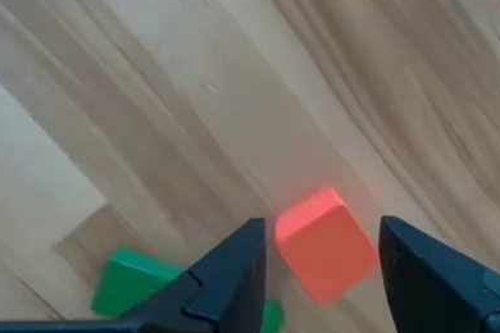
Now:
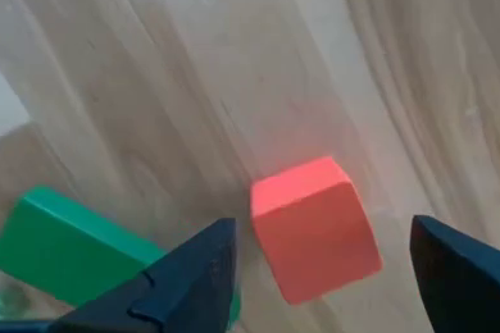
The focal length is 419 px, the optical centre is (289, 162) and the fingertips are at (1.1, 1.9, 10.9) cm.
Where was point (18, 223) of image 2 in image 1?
[109, 277]
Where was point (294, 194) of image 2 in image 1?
[304, 220]
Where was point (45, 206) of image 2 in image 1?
[127, 262]
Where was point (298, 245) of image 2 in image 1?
[313, 256]
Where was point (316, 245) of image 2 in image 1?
[325, 253]
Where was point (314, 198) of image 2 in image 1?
[319, 221]
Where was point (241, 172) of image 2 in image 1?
[266, 211]
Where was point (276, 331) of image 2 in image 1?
[316, 331]
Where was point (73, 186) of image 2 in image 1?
[144, 244]
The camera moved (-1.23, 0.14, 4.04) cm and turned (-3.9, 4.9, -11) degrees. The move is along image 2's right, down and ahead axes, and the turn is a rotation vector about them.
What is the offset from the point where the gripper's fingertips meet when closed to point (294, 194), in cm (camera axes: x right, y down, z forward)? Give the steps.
In image 1: (304, 220)
Lens distortion: small
With the camera's turn undone = (304, 220) rotated by (3.9, -4.9, 11) degrees = (260, 190)
Shift in x = 260 - 294 = -34 px
Pixels from centre = 260 - 289 = -29 px
Depth = (focal length * move right - pixels from centre * move ahead) / shift = (419 * (-1.23) - (-29) * 4.04) / (-34) = (-515.37 - (-117.16)) / (-34) = -398.21 / (-34) = 11.7 cm
Right of the camera = (x - centre x) * depth / focal length = (294 - 289) * 11.7 / 419 = 0.1 cm
Down from the camera = (y - centre y) * depth / focal length = (194 - 162) * 11.7 / 419 = 0.9 cm
Offset = (right, down, depth) - fingertips = (0.1, 0.9, 11.7) - (1.1, 1.9, 10.9) = (-1.0, -1.0, 0.8) cm
Between the fingers? maybe
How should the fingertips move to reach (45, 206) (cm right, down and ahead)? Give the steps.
In image 1: (127, 262)
Lens distortion: small
With the camera's turn undone = (127, 262) rotated by (3.9, -4.9, 11) degrees = (73, 199)
Shift in x = 73 - 45 = 28 px
Pixels from centre = 73 - 289 = -216 px
Depth = (focal length * move right - pixels from centre * move ahead) / shift = (419 * (-1.23) - (-216) * 4.04) / 28 = (-515.37 - (-872.64)) / 28 = 357.27 / 28 = 12.8 cm
Right of the camera = (x - centre x) * depth / focal length = (45 - 289) * 12.8 / 419 = -7.5 cm
Down from the camera = (y - centre y) * depth / focal length = (206 - 162) * 12.8 / 419 = 1.3 cm
Offset = (right, down, depth) - fingertips = (-7.5, 1.3, 12.8) - (1.1, 1.9, 10.9) = (-8.6, -0.6, 1.9) cm
Between the fingers? no
